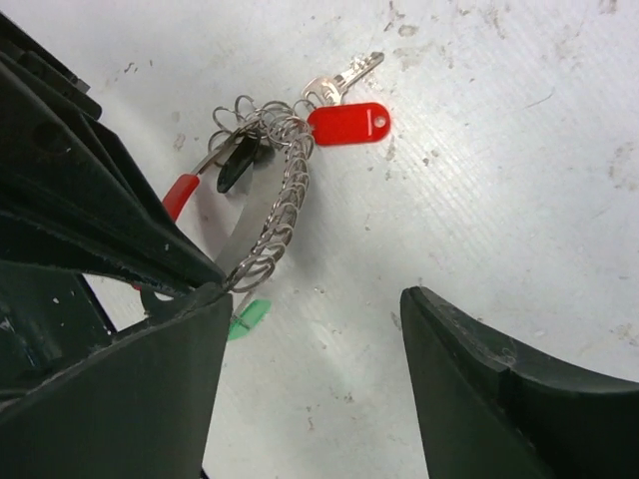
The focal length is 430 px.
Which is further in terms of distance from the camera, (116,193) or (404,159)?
(404,159)

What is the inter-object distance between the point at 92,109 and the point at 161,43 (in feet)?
0.448

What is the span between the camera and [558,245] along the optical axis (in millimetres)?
232

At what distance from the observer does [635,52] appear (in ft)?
0.735

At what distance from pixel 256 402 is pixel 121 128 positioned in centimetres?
19.7

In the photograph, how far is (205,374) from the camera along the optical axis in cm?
12.1

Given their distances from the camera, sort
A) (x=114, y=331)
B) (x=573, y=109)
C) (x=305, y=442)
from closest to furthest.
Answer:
(x=573, y=109)
(x=305, y=442)
(x=114, y=331)

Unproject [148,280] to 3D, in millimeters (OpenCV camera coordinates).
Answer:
(-58, 14, 146)

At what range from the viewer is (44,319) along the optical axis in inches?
11.61

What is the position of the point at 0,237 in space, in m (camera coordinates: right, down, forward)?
(-0.084, -0.001, 0.114)

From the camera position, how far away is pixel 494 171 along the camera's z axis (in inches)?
9.38

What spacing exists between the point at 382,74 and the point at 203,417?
20.6 cm

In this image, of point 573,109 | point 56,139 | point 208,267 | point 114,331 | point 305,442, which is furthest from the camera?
point 114,331

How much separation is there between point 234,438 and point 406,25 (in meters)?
0.269

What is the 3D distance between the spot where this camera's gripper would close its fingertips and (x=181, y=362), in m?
0.058

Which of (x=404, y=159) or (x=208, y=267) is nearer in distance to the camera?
(x=208, y=267)

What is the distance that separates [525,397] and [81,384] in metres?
0.064

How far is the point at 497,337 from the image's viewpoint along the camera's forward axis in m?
0.094

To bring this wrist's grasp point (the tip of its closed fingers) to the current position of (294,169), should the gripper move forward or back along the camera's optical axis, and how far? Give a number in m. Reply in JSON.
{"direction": "forward", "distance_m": 0.062}

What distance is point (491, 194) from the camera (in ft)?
0.783

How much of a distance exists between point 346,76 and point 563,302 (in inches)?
6.91

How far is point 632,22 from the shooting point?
0.736 feet

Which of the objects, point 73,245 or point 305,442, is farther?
point 305,442

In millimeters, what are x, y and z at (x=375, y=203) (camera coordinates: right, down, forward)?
(33, -21, 251)

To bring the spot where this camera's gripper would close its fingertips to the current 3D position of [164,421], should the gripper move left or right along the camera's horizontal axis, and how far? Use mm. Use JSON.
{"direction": "left", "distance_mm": 30}

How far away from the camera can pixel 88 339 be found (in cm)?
29.0

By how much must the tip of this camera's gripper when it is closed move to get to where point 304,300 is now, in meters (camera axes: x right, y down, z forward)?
(-0.007, 0.019, 0.111)
